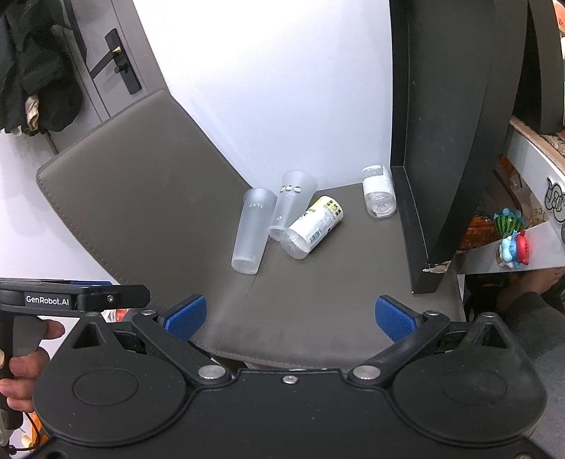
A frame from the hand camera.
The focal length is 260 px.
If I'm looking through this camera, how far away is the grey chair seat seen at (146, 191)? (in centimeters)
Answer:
40
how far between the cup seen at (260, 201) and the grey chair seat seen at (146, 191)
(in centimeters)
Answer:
25
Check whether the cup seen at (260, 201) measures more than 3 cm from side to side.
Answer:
Yes.
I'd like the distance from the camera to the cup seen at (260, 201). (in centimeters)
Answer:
57
